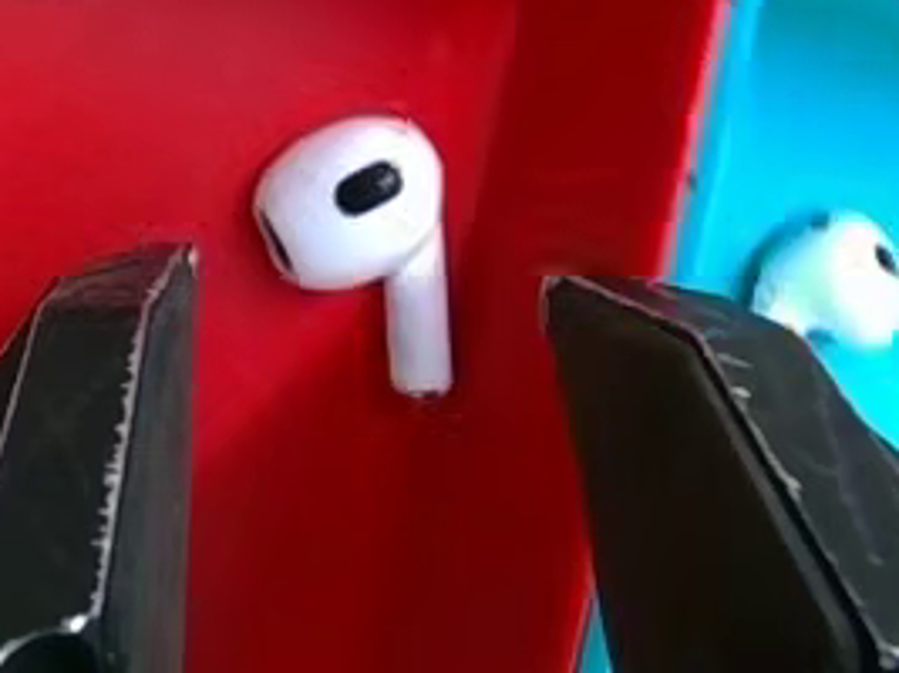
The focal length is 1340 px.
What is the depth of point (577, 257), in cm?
12.6
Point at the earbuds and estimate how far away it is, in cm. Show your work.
Location: (358, 227)
Endpoints: (273, 263), (445, 254)
Size in the image = sqrt((445 - 273)**2 + (263 - 254)**2) = 172 px
True size ~ 1.8 cm
Depth = focal length * true size / size in the image = 1340 * 1.8 / 172 = 14.0 cm
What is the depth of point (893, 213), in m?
0.166
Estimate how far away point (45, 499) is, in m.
0.067
